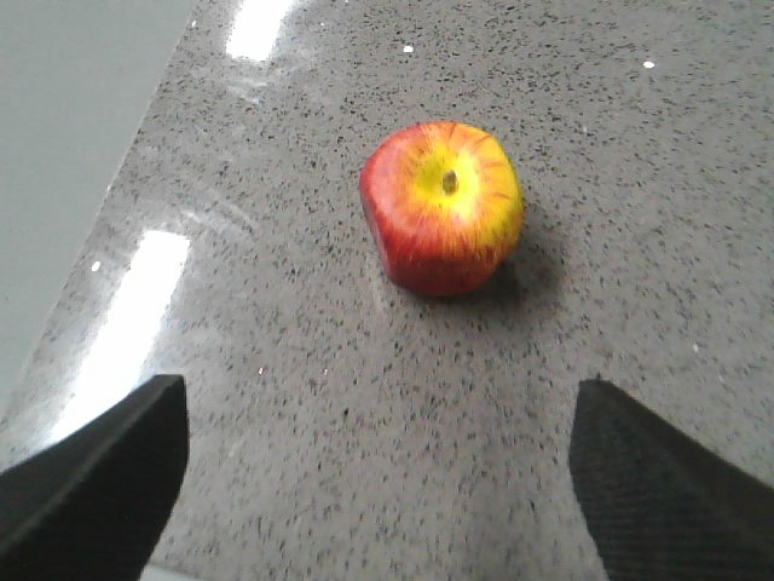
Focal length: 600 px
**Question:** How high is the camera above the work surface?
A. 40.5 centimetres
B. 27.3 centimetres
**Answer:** B

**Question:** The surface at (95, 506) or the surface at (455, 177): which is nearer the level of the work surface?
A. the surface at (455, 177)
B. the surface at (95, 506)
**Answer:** A

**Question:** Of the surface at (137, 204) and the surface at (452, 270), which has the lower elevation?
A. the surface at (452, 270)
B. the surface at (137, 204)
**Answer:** B

